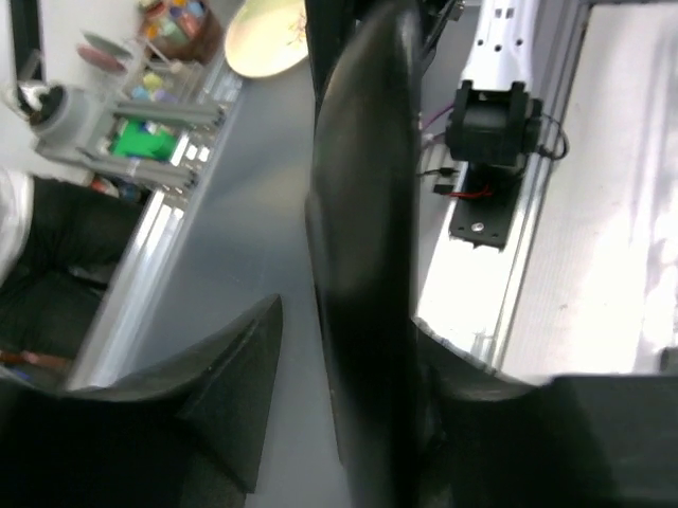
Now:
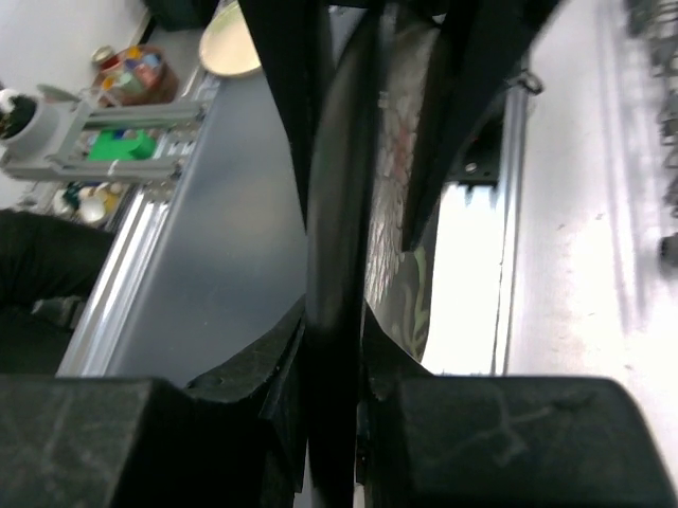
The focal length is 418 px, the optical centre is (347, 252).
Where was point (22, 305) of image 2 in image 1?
[63, 271]
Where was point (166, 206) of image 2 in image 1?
[183, 212]
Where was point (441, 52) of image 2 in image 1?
moved
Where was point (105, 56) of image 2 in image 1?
[151, 3]
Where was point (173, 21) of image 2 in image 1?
out of view
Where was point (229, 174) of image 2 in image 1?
[242, 188]
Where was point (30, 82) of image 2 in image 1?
[78, 30]
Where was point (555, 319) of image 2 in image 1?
hidden
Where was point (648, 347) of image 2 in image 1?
hidden
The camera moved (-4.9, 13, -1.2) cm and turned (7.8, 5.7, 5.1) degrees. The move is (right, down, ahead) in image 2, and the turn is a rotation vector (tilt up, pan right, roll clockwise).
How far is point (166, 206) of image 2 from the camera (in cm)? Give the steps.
Match in image 1: (183, 212)
Lens distortion: small
With the camera's turn undone = (183, 212) rotated by (-7.8, -5.7, -5.1) degrees = (133, 286)
Disparity in y = 286 - 206 = 80 px
Pixels from centre = 286 - 252 = 34 px
Depth = (focal length * move down - pixels from centre * move ahead) / disparity = (418 * 13 - 34 * (-1.2)) / 80 = (5434 - (-40.8)) / 80 = 5474.8 / 80 = 68.4 cm
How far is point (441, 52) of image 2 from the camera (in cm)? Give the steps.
Match in image 1: it moved, so can't triangulate
Depth: about 10.2 cm
